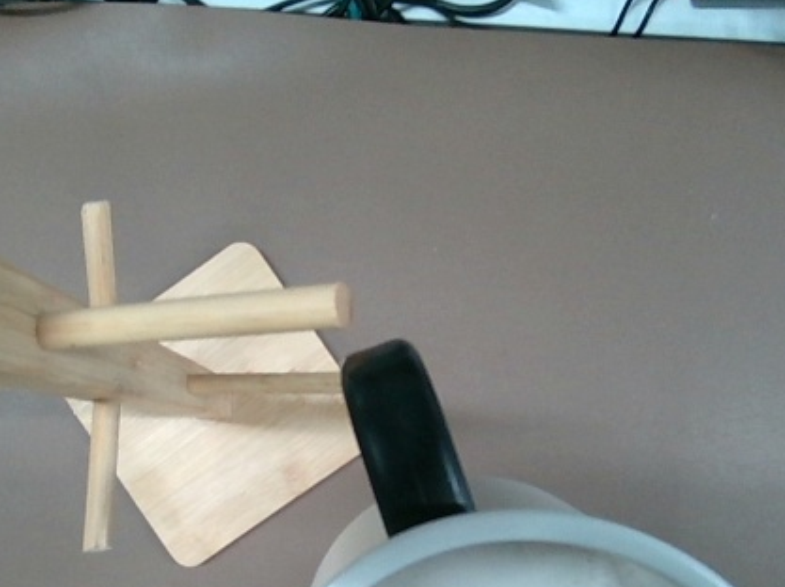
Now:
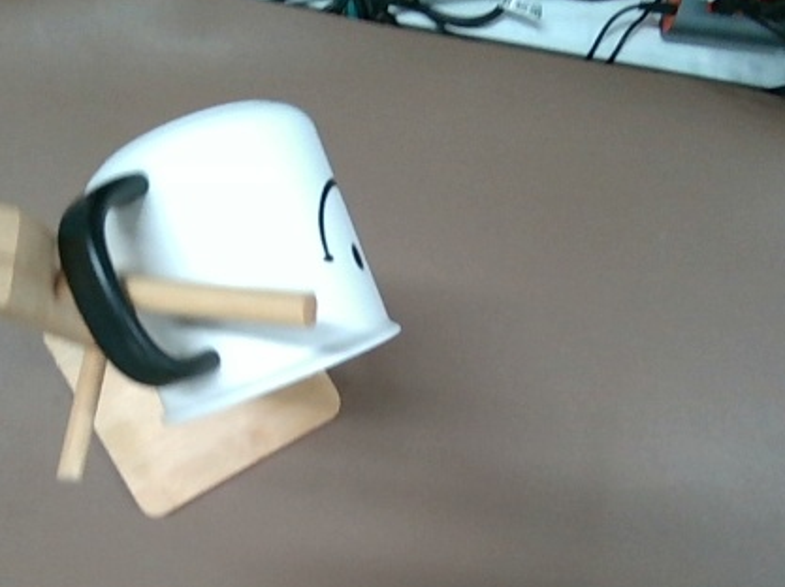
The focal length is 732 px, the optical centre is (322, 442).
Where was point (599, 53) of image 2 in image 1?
[625, 28]
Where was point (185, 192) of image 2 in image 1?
moved
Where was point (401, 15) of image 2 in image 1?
[408, 11]
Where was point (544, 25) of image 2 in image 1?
[563, 4]
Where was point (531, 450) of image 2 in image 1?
[591, 462]
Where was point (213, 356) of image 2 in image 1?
moved
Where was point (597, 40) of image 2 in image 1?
[622, 14]
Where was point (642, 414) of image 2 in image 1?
[711, 413]
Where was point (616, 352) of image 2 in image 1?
[675, 347]
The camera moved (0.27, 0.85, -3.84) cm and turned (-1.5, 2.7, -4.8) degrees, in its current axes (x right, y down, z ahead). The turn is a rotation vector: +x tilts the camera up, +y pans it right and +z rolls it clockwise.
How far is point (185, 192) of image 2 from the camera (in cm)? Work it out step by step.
Match in image 1: it moved, so can't triangulate
Depth ~ 21.0 cm
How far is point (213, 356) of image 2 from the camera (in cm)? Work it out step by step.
Match in image 1: it moved, so can't triangulate
Depth ~ 22.3 cm
